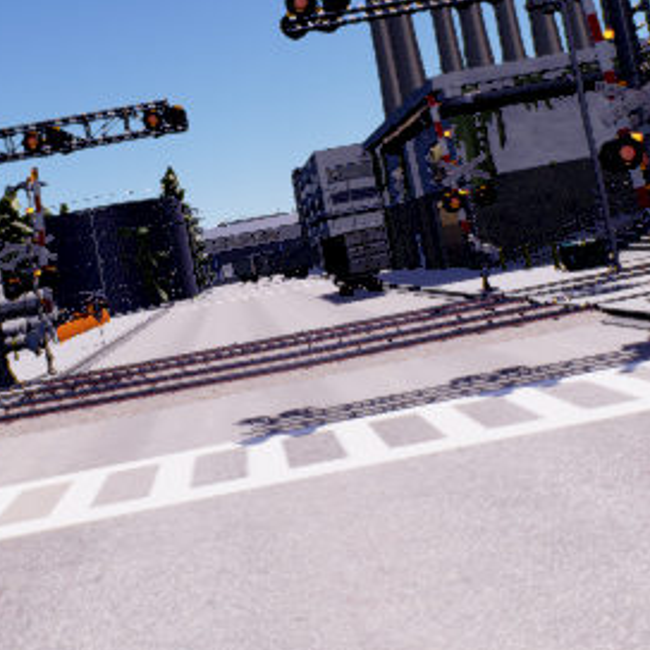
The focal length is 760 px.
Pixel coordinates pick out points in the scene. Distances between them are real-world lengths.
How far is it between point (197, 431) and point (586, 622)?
959cm

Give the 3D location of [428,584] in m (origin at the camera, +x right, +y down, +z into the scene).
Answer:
(0.81, 2.09, 6.78)

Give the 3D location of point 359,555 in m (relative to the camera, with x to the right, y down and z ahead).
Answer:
(0.28, 2.11, 7.58)

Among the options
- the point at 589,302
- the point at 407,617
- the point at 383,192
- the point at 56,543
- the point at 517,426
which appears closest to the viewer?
the point at 407,617

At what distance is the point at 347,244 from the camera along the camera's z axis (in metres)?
40.9

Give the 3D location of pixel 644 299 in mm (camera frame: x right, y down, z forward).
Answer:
(7591, -740, 19414)

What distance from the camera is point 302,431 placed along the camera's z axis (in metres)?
13.0

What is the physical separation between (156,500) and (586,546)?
18.5ft

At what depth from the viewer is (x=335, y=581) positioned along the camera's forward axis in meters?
7.09

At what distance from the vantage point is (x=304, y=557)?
7728mm

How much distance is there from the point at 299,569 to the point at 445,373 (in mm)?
8860

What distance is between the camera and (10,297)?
1031 inches

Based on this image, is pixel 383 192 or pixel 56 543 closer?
pixel 56 543

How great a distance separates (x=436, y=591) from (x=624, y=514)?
82.3 inches

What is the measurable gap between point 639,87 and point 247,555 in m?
14.9

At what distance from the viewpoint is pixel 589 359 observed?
14804 millimetres

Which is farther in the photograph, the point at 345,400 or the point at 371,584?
the point at 345,400

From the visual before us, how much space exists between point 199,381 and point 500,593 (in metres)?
13.1

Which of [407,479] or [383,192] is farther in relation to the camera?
[383,192]

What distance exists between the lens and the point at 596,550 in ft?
22.7

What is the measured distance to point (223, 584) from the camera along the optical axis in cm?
742

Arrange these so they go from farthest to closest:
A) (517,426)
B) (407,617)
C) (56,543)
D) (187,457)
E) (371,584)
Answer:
1. (187,457)
2. (517,426)
3. (56,543)
4. (371,584)
5. (407,617)

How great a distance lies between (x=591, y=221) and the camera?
1552 inches
